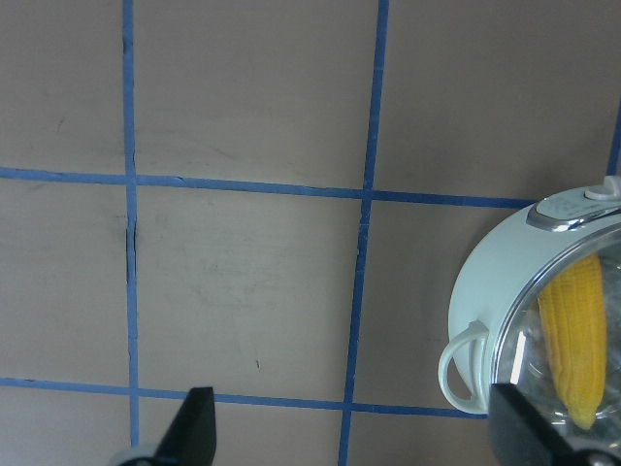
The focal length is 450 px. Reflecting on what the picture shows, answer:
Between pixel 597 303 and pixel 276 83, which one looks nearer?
pixel 597 303

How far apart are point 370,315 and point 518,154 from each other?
219 millimetres

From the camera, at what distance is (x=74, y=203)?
45.5 centimetres

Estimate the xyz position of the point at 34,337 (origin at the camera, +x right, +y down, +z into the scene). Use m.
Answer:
(-0.304, 0.114, 0.485)

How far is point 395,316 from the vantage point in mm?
475

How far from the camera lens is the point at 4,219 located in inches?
18.07

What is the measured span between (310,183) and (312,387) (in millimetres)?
223

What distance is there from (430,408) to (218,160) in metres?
0.35

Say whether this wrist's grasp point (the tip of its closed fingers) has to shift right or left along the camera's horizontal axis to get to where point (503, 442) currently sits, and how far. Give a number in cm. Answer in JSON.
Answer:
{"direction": "right", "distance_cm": 4.5}

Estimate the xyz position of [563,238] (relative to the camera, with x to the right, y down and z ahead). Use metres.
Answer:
(0.186, 0.005, 0.336)

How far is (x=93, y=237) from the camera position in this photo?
18.17 inches

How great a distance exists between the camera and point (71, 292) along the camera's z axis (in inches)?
18.66

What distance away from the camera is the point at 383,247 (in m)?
0.46

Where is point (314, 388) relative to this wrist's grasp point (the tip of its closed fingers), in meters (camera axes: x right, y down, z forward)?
(-0.012, 0.113, 0.332)

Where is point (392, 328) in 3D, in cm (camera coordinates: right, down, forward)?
(8.3, 10.3, 47.8)

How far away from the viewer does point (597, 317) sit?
377 millimetres

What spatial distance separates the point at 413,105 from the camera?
0.43m

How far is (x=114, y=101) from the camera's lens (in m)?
0.43

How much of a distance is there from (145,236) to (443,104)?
0.33m

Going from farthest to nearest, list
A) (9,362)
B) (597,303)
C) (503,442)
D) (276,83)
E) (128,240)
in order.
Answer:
(9,362) → (128,240) → (276,83) → (597,303) → (503,442)

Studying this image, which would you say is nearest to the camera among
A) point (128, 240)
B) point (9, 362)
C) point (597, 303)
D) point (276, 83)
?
point (597, 303)

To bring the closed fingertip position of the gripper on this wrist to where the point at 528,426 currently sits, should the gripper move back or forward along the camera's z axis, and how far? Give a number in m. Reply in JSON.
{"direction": "back", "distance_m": 0.043}

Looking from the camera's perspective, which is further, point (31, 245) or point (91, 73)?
point (31, 245)

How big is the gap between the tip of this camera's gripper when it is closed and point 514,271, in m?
0.24

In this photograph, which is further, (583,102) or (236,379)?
(236,379)

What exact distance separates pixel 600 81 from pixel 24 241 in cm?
59.4

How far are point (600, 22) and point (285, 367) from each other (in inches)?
18.06
